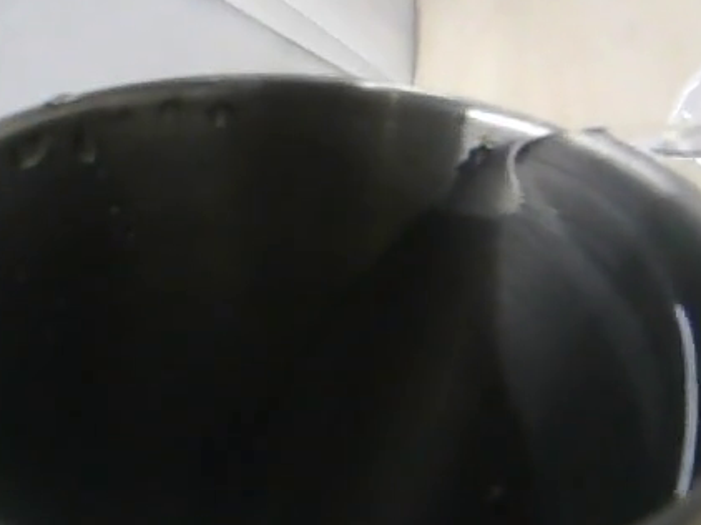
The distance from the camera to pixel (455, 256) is 13cm.
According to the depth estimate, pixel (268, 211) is 13cm from the camera.
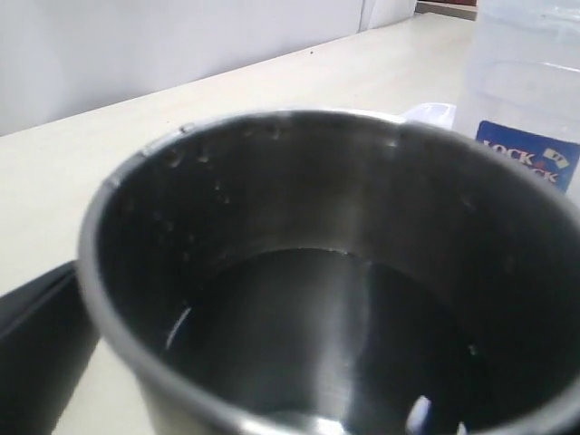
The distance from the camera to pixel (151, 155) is 10cm.
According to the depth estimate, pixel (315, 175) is 12cm from the camera.
